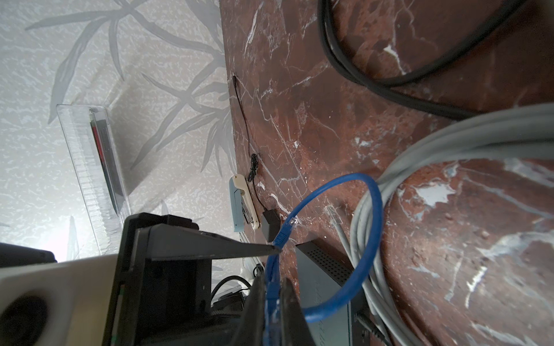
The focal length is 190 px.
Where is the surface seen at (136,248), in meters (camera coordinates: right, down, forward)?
(-0.086, 0.045, 0.126)

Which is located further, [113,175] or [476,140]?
[113,175]

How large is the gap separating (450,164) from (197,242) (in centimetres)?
16.3

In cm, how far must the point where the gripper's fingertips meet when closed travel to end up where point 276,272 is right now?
1.4

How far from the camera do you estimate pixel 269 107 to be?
0.34m

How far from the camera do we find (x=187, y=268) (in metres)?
0.16

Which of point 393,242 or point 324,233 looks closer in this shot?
point 393,242

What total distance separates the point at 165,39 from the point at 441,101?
652mm

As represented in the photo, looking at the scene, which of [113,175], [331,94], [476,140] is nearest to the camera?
[476,140]

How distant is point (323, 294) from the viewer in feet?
0.76

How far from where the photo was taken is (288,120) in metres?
0.29

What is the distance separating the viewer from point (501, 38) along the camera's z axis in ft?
0.31

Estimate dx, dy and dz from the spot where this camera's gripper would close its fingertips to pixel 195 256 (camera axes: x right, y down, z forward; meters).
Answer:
(-0.045, -0.003, 0.026)

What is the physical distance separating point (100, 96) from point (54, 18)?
0.17 m

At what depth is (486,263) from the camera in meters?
0.11

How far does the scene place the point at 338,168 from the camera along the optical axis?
0.691 ft

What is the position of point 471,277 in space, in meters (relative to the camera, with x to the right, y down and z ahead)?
(0.124, 0.059, 0.120)

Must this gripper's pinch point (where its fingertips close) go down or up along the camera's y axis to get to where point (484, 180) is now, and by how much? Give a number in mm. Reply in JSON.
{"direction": "up", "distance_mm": 47}

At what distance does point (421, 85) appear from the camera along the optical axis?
12.7cm

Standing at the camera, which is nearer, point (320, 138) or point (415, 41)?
point (415, 41)

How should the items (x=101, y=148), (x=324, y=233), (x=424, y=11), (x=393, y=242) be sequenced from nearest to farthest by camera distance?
(x=424, y=11) < (x=393, y=242) < (x=324, y=233) < (x=101, y=148)

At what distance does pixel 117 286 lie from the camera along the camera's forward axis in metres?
0.12

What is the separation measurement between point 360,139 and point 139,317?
200 millimetres

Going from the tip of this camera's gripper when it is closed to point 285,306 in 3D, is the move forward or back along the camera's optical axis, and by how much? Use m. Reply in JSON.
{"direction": "back", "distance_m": 0.022}

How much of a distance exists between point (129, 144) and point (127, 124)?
54 mm

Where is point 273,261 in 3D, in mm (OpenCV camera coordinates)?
(2, 50, 120)
